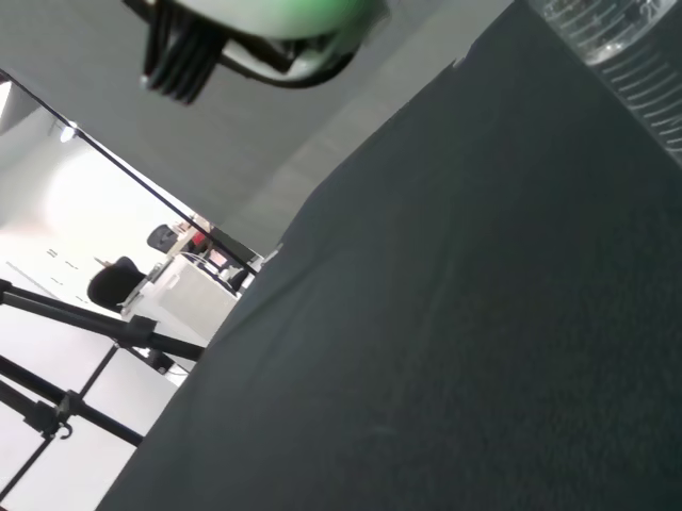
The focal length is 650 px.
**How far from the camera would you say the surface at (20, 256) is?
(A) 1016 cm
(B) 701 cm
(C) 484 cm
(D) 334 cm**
B

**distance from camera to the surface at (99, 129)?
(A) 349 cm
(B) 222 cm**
B

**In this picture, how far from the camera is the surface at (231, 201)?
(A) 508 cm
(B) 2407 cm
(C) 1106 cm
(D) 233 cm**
D

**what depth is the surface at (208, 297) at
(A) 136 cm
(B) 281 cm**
B

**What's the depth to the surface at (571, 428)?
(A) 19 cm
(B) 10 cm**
A

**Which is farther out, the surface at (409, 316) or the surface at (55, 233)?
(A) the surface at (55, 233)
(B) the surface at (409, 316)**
A

